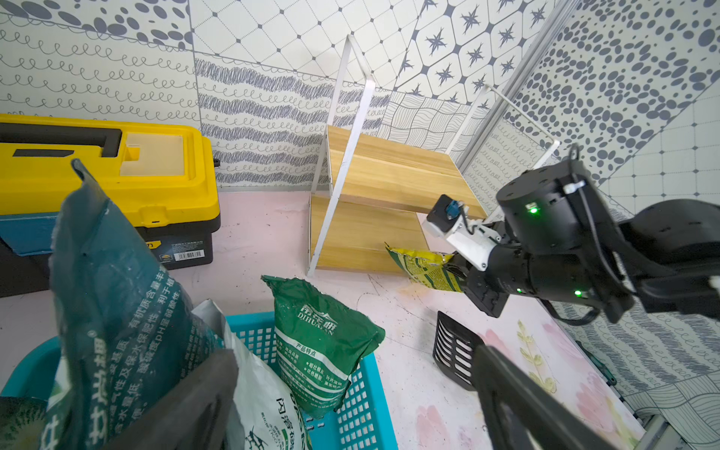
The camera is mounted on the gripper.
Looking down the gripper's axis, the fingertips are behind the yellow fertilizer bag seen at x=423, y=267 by 27.2 cm.
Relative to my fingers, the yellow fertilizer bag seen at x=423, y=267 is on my right.
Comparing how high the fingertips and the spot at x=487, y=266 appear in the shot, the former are lower.
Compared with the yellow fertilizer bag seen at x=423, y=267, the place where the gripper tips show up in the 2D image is lower.
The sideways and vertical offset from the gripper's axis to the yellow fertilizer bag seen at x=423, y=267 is 11.1 cm right and 16.3 cm down.
